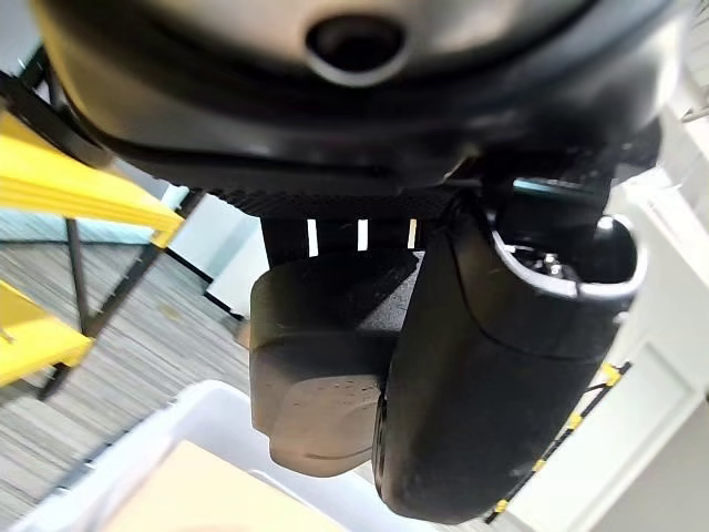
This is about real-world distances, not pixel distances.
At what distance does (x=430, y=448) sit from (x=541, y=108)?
74 millimetres

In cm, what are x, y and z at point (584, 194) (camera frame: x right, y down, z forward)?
(3.6, -1.4, 5.7)

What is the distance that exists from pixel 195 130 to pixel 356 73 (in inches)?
1.04

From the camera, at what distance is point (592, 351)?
2.44 inches

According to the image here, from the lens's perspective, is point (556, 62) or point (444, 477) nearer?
point (556, 62)

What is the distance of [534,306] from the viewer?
0.056 m

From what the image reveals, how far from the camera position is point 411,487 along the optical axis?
0.091 metres

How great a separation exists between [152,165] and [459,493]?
0.102m

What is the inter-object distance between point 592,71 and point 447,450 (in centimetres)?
7.8

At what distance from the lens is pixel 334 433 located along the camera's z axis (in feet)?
0.405

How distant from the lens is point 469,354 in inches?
2.50

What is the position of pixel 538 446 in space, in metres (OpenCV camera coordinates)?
(0.038, 0.038, 0.076)

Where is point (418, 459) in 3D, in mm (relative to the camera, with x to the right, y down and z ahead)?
(12, 45, 85)

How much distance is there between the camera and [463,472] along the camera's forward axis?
3.26 inches

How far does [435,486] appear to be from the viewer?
8.8cm

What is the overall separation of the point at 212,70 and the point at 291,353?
7.2 centimetres

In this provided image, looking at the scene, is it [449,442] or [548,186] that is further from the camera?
[449,442]

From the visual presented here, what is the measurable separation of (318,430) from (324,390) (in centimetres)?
2.9

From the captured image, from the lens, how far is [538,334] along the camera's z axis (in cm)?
5.8

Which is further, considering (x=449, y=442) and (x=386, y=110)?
(x=449, y=442)

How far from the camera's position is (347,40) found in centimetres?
4.4
